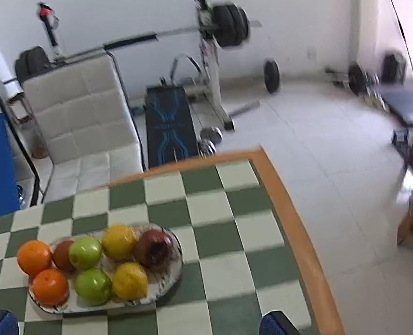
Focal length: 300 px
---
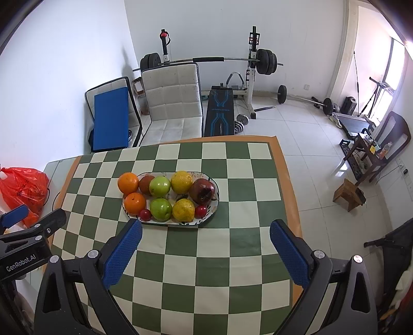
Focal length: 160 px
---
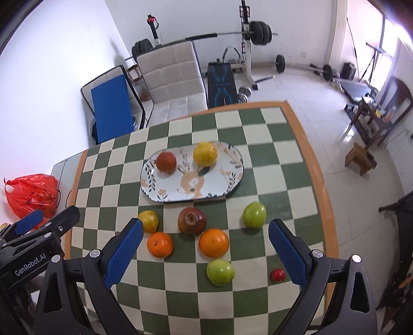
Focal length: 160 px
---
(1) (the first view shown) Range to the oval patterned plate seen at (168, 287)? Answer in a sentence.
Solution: I'd say 0.42 m.
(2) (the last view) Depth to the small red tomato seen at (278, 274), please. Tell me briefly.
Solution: Estimated at 0.27 m.
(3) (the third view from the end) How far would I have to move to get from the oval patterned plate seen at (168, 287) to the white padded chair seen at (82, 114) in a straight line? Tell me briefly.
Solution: About 0.95 m apart.
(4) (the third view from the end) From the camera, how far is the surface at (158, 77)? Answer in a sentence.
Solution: The depth is 2.28 m.
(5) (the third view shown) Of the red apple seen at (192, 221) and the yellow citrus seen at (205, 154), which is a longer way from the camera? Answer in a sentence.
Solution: The yellow citrus is the more distant one.
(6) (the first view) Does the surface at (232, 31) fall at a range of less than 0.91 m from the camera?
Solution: No.
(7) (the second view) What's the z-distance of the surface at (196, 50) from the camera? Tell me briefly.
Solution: Depth: 1.55 m.
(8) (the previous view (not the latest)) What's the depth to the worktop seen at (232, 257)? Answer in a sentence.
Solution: That's 0.35 m.
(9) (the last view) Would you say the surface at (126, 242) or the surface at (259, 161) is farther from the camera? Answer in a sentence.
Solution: The surface at (259, 161) is the farther one.
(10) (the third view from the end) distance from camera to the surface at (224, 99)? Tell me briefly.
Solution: About 2.45 m from the camera.
